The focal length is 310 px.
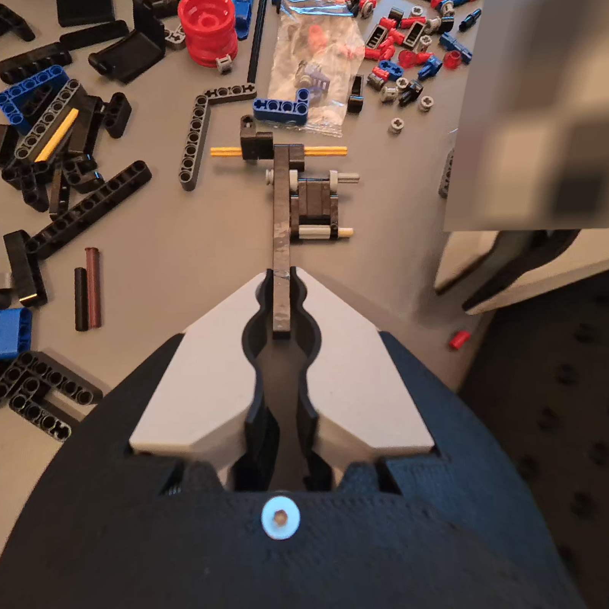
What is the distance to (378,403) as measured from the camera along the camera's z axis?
7.4 cm

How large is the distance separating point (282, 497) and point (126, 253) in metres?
0.144

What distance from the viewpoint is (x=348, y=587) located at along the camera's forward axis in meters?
0.043

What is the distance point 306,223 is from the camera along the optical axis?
16.1 cm

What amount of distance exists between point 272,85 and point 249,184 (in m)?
0.064

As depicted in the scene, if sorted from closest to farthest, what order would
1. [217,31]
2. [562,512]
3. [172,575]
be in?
1. [172,575]
2. [562,512]
3. [217,31]

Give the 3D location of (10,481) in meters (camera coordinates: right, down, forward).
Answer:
(-0.126, 0.075, 0.122)

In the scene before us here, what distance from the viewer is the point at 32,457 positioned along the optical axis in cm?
12.5

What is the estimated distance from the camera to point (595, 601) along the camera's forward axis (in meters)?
0.120

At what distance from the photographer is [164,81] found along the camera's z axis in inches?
6.89

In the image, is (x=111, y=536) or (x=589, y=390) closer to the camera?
(x=111, y=536)

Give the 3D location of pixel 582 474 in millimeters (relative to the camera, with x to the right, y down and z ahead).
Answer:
(109, 67, 130)

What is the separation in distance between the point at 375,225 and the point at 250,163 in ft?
0.252

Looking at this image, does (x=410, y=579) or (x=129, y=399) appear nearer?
(x=410, y=579)

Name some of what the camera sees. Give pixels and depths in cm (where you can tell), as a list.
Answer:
- crinkled clear plastic bag (317, 58)
- shiny red plastic wheel hub (208, 28): 16.2 cm
- matte grey counter (162, 240): 15.4 cm

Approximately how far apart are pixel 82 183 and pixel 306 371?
0.154 meters

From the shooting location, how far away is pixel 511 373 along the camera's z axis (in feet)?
0.461

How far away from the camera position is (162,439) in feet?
0.205
